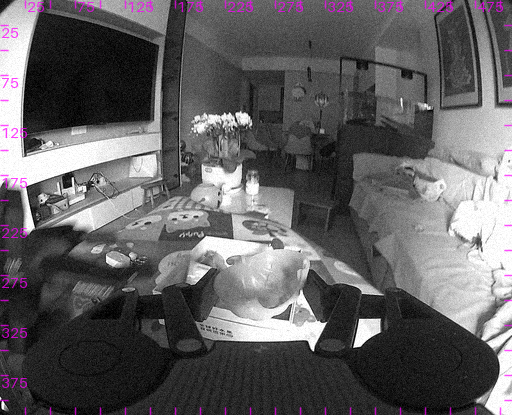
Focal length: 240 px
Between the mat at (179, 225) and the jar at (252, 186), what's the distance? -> 83 cm
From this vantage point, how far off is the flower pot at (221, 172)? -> 137 cm
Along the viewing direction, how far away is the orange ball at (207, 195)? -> 105 cm
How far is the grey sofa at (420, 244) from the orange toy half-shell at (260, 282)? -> 94 cm
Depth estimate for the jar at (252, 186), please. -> 143 cm
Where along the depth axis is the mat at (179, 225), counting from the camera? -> 65 cm
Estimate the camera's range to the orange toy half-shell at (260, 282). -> 12 cm
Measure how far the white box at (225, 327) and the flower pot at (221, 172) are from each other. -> 115 cm
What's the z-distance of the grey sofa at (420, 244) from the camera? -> 79 cm
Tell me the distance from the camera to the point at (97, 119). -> 173 cm
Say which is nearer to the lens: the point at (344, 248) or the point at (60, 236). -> the point at (60, 236)
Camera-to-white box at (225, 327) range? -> 29 cm
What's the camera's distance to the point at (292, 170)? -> 420 cm
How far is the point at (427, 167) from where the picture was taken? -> 166 cm
